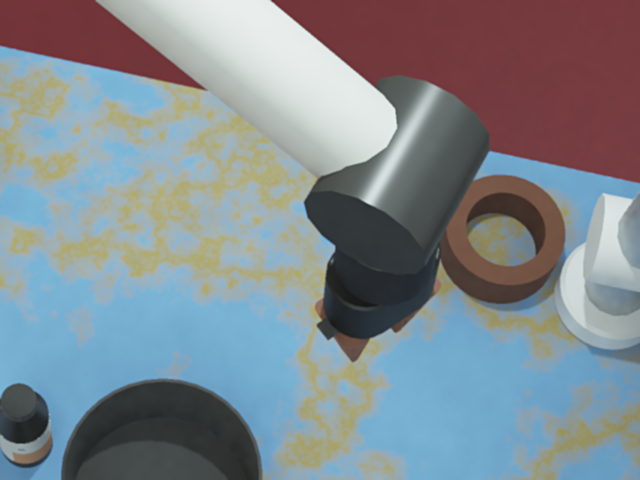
From where this photo was taken, how far away is the bottle @ <24, 426>? No need to be exact. Spell it out.
five feet
What's the depth of the spot at <609, 32> in this frame? No need to be exact. Spell it out.
ten feet
The spot at <479, 271> vs the spot at <615, 143>, which is nearer the lens?
the spot at <479, 271>
Is the spot at <463, 2> or is the spot at <427, 288> the farther one from the camera?
the spot at <463, 2>
